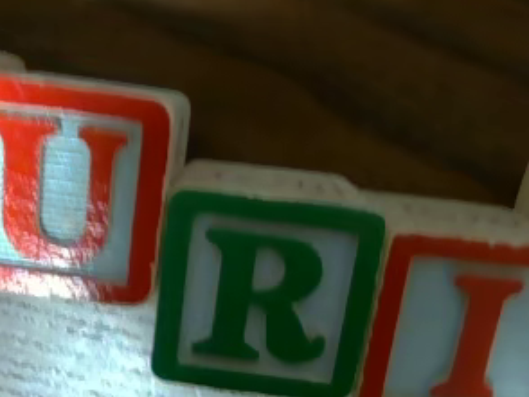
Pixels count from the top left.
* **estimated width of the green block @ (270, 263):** 3.0 centimeters.
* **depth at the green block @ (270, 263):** 8.0 centimeters.
